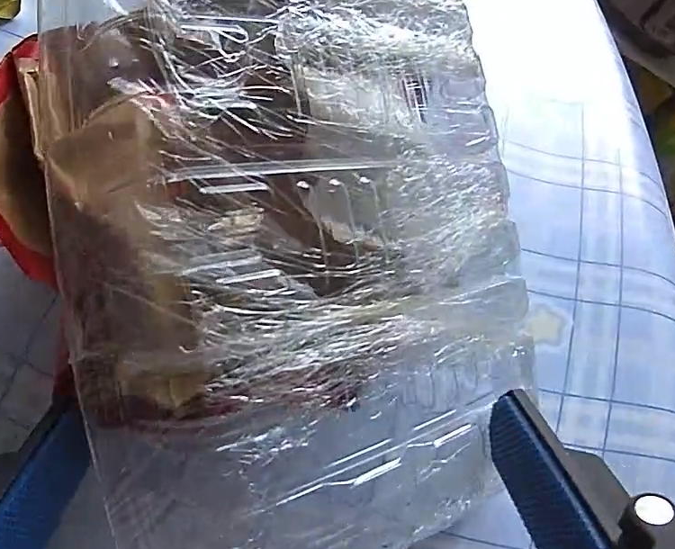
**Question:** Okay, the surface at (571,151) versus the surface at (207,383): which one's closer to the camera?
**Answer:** surface at (207,383)

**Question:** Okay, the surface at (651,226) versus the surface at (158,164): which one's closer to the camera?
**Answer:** surface at (158,164)

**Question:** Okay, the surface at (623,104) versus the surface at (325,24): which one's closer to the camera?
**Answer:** surface at (325,24)

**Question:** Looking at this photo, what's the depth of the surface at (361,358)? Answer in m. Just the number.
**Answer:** 0.101

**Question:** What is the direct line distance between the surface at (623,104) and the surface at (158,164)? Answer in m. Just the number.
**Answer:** 0.236

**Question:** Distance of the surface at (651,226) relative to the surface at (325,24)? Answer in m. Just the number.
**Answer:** 0.160

